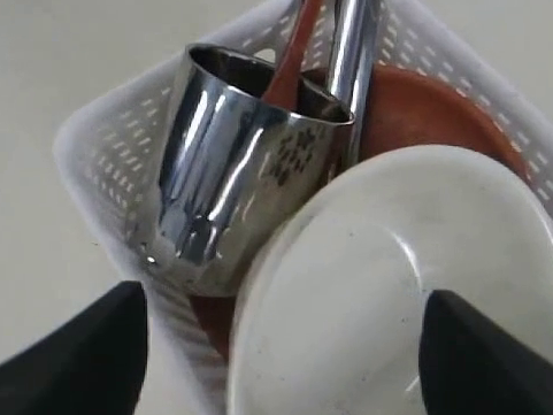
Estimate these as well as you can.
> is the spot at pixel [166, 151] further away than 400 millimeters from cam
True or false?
False.
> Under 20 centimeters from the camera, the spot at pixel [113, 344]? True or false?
True.
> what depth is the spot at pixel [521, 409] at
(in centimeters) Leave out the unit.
7.9
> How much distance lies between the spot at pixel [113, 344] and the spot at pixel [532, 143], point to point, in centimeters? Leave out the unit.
17.0
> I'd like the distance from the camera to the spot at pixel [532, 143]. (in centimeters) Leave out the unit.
20.8
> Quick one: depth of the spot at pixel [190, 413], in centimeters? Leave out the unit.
25.8
